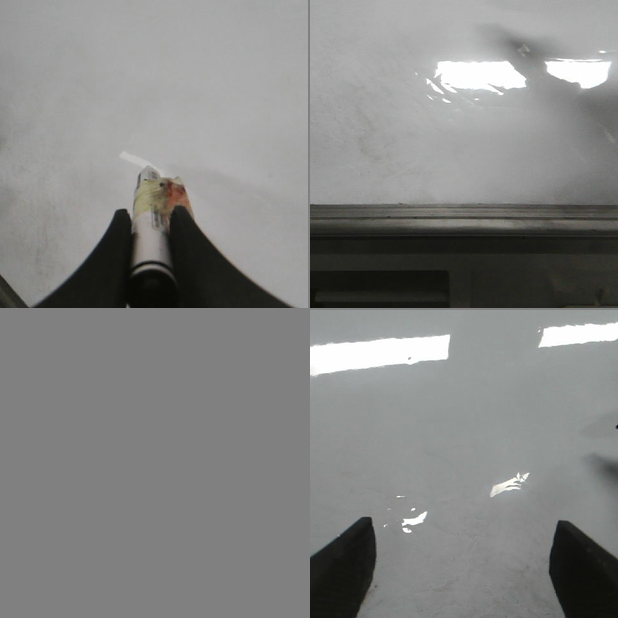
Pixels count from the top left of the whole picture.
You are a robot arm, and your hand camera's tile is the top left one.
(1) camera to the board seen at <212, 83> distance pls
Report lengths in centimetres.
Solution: 26.4 cm
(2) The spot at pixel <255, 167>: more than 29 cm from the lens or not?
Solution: no
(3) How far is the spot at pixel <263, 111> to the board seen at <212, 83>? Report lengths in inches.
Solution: 2.0 in
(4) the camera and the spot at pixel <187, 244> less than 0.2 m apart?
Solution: yes
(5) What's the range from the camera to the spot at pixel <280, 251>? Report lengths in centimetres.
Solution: 20.8 cm
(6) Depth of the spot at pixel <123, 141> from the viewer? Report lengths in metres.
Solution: 0.294 m
